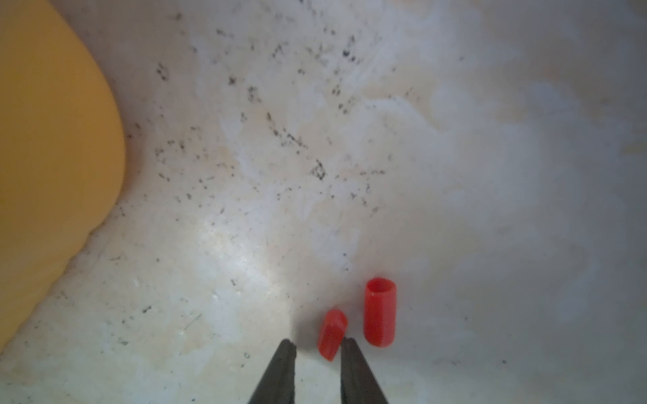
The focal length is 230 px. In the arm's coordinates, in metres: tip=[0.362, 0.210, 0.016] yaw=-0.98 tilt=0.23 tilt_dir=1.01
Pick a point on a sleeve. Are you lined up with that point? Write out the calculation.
Sleeve: pixel (332, 333)
Spot straight below the gripper: (320, 341)
Error right in the picture ~ 0.005 m
Error up in the picture ~ 0.005 m
Picture right, in the arm's axes = (cos(yaw), sin(yaw)) = (cos(-0.98), sin(-0.98)) = (0.557, -0.830)
Picture up, in the arm's axes = (-sin(yaw), cos(yaw)) = (0.830, 0.557)
Move = error right * picture right + error up * picture up = 0.005 * (0.557, -0.830) + 0.005 * (0.830, 0.557) = (0.007, -0.001) m
New position = tip + move = (0.362, 0.210) + (0.007, -0.001) = (0.369, 0.209) m
Distance to move = sqrt(0.007**2 + (-0.001)**2) = 0.007 m
Lined up (within 0.02 m)? 0.007 < 0.02, so yes
